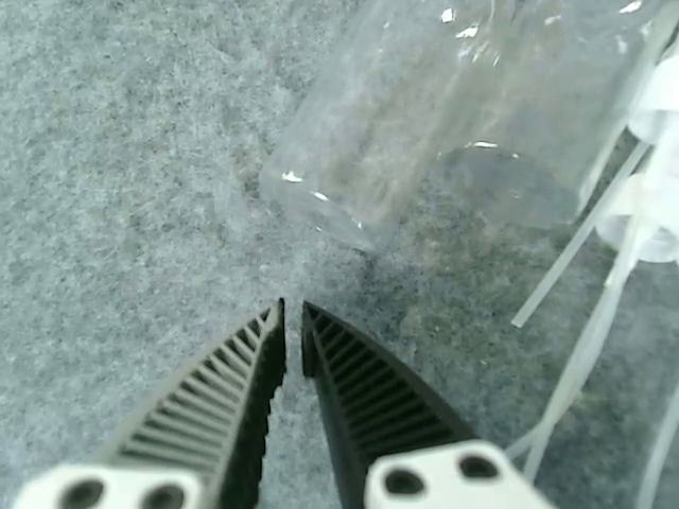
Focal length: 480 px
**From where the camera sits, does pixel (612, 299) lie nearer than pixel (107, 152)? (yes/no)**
Yes.

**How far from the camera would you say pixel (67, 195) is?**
167 mm.

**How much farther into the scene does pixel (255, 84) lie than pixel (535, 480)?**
35 mm.

